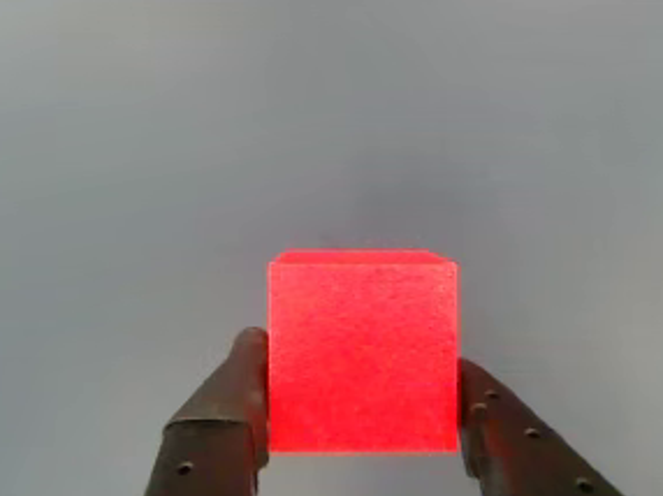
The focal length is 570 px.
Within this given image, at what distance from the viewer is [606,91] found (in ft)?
0.524

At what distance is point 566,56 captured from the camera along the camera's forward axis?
16.0 centimetres

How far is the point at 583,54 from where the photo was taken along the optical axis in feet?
0.523

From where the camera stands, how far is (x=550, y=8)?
159 millimetres

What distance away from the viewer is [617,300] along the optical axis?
0.163m

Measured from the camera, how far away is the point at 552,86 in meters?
0.161

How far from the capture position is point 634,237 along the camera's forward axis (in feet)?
0.531

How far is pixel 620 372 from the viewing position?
16.4 cm

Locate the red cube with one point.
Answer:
(360,353)
